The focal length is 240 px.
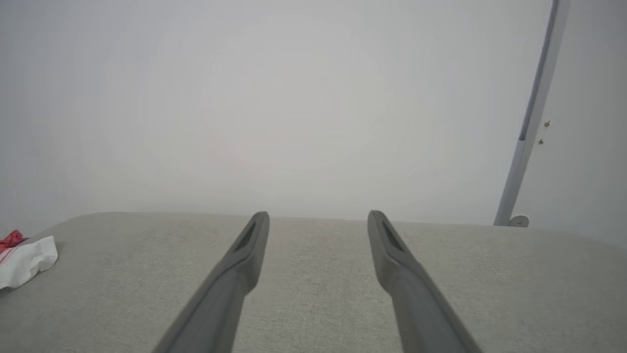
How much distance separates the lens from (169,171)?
583 millimetres

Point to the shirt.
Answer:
(24, 254)

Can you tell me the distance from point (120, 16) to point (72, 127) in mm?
315

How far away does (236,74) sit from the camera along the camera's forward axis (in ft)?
1.55

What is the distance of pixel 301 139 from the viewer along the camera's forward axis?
504mm

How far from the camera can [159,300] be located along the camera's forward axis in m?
0.30

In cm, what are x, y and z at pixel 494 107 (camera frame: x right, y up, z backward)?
(32.9, 12.2, -42.9)

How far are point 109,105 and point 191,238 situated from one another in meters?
0.39

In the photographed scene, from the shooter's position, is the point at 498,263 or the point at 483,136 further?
the point at 483,136

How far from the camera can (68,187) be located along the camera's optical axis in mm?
652

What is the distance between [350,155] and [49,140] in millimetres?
776

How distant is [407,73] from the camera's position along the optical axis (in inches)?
16.91

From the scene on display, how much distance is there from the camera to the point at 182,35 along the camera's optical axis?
45.7 centimetres

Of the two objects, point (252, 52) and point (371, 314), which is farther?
point (252, 52)

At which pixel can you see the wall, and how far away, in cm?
(314, 98), 46.8 cm

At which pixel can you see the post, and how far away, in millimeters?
(534, 113), 474 millimeters

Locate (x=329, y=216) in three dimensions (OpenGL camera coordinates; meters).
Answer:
(0.040, -0.098, -0.567)

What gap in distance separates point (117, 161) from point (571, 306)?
858mm

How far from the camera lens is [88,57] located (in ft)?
1.63
